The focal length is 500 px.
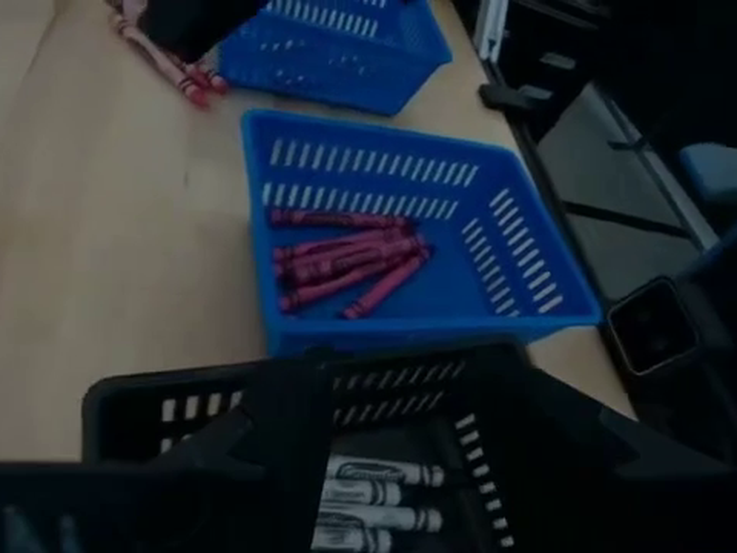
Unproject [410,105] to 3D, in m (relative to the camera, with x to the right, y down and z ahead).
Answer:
(0.032, -0.131, 0.381)

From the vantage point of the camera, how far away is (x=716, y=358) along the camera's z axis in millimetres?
262

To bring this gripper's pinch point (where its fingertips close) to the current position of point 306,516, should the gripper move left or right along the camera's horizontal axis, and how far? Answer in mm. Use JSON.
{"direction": "left", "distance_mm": 18}

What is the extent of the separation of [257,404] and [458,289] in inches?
8.68

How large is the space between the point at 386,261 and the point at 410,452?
10.0 cm

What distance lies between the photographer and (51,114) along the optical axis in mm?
252

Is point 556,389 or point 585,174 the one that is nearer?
point 556,389

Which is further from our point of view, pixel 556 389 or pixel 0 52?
pixel 0 52

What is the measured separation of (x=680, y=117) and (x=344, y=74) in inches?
107.81

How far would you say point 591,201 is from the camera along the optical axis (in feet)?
7.035

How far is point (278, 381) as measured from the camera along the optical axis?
82mm

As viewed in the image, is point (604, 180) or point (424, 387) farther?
point (604, 180)

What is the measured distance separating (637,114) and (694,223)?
0.743 meters

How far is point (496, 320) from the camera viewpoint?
8.00 inches

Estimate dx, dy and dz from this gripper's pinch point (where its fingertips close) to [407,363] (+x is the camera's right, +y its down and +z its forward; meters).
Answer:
(0.006, 0.012, 0.075)

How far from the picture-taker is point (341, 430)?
0.203 meters

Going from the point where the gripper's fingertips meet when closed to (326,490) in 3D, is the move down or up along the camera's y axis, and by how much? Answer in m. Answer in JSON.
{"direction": "down", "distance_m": 0.061}

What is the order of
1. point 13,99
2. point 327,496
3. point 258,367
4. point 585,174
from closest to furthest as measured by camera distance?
1. point 258,367
2. point 327,496
3. point 13,99
4. point 585,174

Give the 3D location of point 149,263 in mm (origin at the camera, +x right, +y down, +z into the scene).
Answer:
(-99, -6, 223)

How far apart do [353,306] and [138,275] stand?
99mm

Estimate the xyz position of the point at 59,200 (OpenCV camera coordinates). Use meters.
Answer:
(-0.142, -0.035, 0.225)

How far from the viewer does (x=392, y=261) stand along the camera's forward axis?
27.1 centimetres

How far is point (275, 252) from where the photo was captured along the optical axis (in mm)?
245

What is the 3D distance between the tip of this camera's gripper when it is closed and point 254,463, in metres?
0.057

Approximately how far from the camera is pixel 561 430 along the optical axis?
69 mm

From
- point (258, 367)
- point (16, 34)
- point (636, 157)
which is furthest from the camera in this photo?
point (636, 157)

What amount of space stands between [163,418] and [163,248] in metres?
0.103
